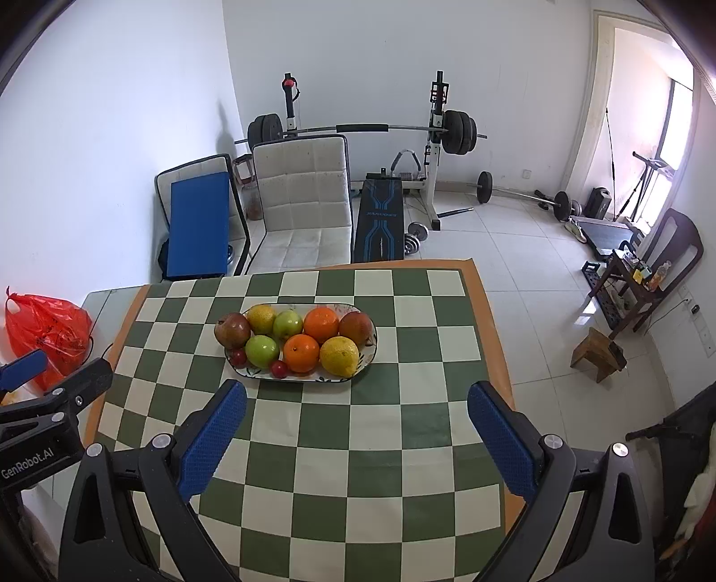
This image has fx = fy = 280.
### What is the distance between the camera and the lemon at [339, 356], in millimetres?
about 412 mm

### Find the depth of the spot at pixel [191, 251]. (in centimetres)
about 100.0 cm

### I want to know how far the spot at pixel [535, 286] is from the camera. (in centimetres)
about 153.9 cm

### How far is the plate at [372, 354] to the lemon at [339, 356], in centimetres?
about 6.5 cm

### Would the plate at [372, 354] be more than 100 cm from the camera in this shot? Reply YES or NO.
NO

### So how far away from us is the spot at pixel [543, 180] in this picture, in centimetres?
about 206.0 cm

